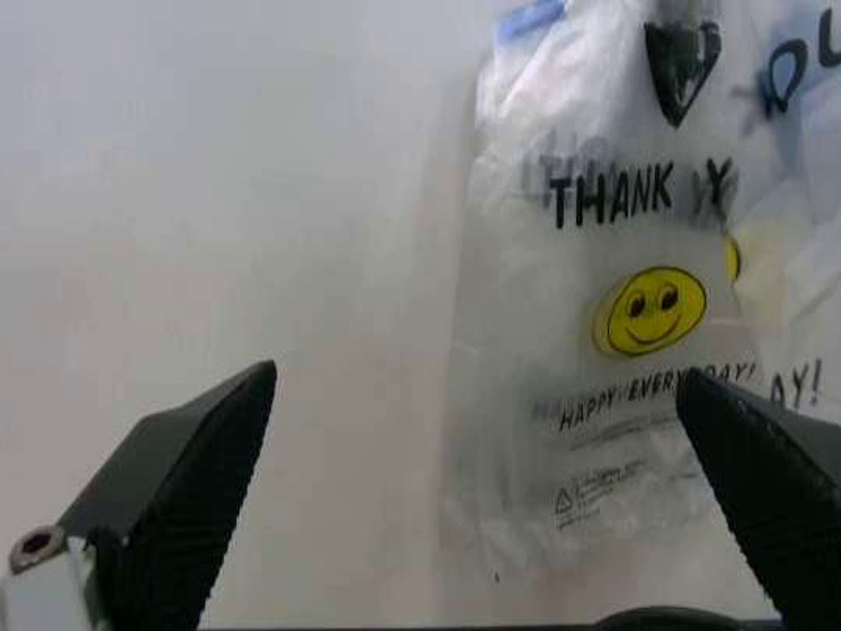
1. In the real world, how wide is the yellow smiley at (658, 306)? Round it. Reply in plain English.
About 7 centimetres.
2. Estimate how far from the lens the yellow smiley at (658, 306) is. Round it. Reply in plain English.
47 centimetres or so.
